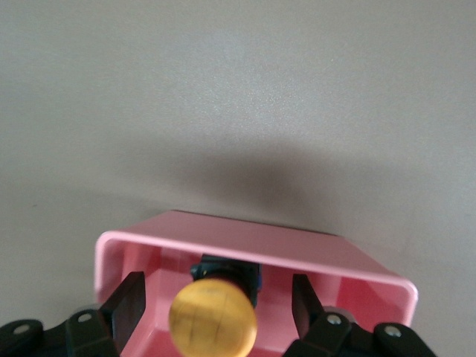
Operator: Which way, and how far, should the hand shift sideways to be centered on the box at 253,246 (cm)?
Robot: 1.7 cm right
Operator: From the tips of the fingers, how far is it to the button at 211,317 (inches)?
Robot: 1.7 in
